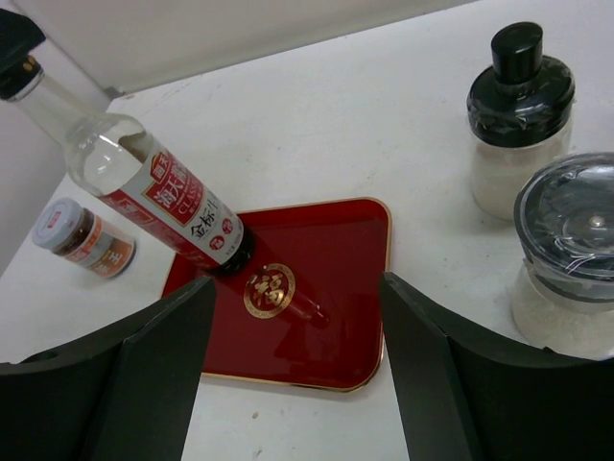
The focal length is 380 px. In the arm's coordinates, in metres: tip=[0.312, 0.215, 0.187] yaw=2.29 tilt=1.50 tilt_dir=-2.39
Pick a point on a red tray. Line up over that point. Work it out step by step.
Red tray: pixel (345, 318)
Spot straight below the gripper: (398, 380)
Error right in the image ≈ -0.036 m
Error up in the image ≈ 0.053 m
Image right, in the arm's axes = (cos(yaw), sin(yaw)) = (cos(2.29), sin(2.29)) = (-0.659, 0.752)
Image up, in the arm's axes = (-sin(yaw), cos(yaw)) = (-0.752, -0.659)
Move = error right * image right + error up * image up = -0.036 * (-0.659, 0.752) + 0.053 * (-0.752, -0.659) = (-0.016, -0.062) m
Target = tip + move = (0.312, 0.215) + (-0.016, -0.062) = (0.296, 0.153) m
Distance to move = sqrt((-0.016)^2 + (-0.062)^2) = 0.064 m
Lined up before the move (within 0.02 m)? 0.064 >= 0.02, so no
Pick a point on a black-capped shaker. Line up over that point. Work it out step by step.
Black-capped shaker: pixel (518, 115)
Spot straight below the gripper: (398, 380)
Error right in the image ≈ 0.113 m
Error up in the image ≈ 0.107 m
Image right, in the arm's axes = (cos(yaw), sin(yaw)) = (cos(2.29), sin(2.29)) = (-0.659, 0.752)
Image up, in the arm's axes = (-sin(yaw), cos(yaw)) = (-0.752, -0.659)
Move = error right * image right + error up * image up = 0.113 * (-0.659, 0.752) + 0.107 * (-0.752, -0.659) = (-0.155, 0.014) m
Target = tip + move = (0.312, 0.215) + (-0.155, 0.014) = (0.157, 0.229) m
Distance to move = sqrt((-0.155)^2 + 0.014^2) = 0.156 m
Lined up before the move (within 0.02 m)? 0.156 >= 0.02, so no
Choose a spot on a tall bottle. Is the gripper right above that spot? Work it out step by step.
Tall bottle: pixel (158, 197)
Spot straight below the gripper: (398, 380)
Error right in the image ≈ -0.136 m
Error up in the image ≈ 0.120 m
Image right, in the arm's axes = (cos(yaw), sin(yaw)) = (cos(2.29), sin(2.29)) = (-0.659, 0.752)
Image up, in the arm's axes = (-sin(yaw), cos(yaw)) = (-0.752, -0.659)
Move = error right * image right + error up * image up = -0.136 * (-0.659, 0.752) + 0.120 * (-0.752, -0.659) = (-0.001, -0.181) m
Target = tip + move = (0.312, 0.215) + (-0.001, -0.181) = (0.311, 0.034) m
Distance to move = sqrt((-0.001)^2 + (-0.181)^2) = 0.181 m
Lined up (within 0.02 m)? 0.181 >= 0.02, so no
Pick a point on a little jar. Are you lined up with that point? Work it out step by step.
Little jar: pixel (82, 237)
Spot straight below the gripper: (398, 380)
Error right in the image ≈ -0.310 m
Error up in the image ≈ 0.168 m
Image right, in the arm's axes = (cos(yaw), sin(yaw)) = (cos(2.29), sin(2.29)) = (-0.659, 0.752)
Image up, in the arm's axes = (-sin(yaw), cos(yaw)) = (-0.752, -0.659)
Move = error right * image right + error up * image up = -0.310 * (-0.659, 0.752) + 0.168 * (-0.752, -0.659) = (0.078, -0.344) m
Target = tip + move = (0.312, 0.215) + (0.078, -0.344) = (0.390, -0.129) m
Distance to move = sqrt(0.078^2 + (-0.344)^2) = 0.353 m
Lined up (within 0.02 m)? 0.353 >= 0.02, so no
